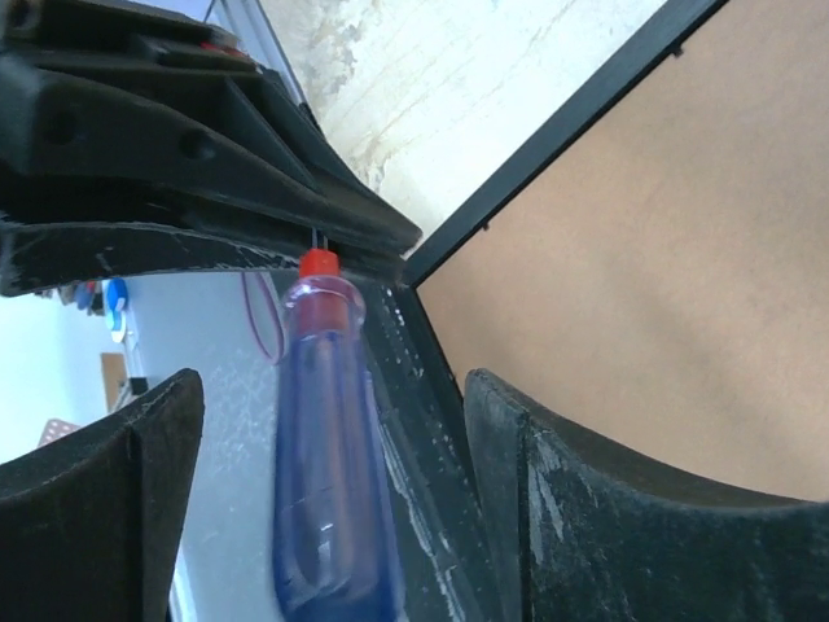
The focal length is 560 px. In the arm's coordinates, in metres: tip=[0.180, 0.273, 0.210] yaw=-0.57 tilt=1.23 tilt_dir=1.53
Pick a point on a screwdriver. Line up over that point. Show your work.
Screwdriver: at (336, 551)
Spot straight below the gripper: (664, 365)
Error right in the picture ≈ 0.042 m (as if seen from straight overhead; perspective puts the point's pixel left of the landing spot)
Error up in the picture ≈ -0.028 m
Picture right, in the arm's axes = (cos(yaw), sin(yaw)) = (cos(-0.57), sin(-0.57)) = (0.842, -0.540)
Picture up, in the arm's axes = (-sin(yaw), cos(yaw)) = (0.540, 0.842)
Move = error right × picture right + error up × picture up = 0.042 × (0.842, -0.540) + (-0.028) × (0.540, 0.842) = (0.020, -0.046) m
Target = tip + move = (0.180, 0.273) + (0.020, -0.046) = (0.200, 0.227) m
Distance to move = √(0.020² + (-0.046)²) = 0.050 m
Lined up before the move (within 0.02 m)? 0.050 ≥ 0.02, so no
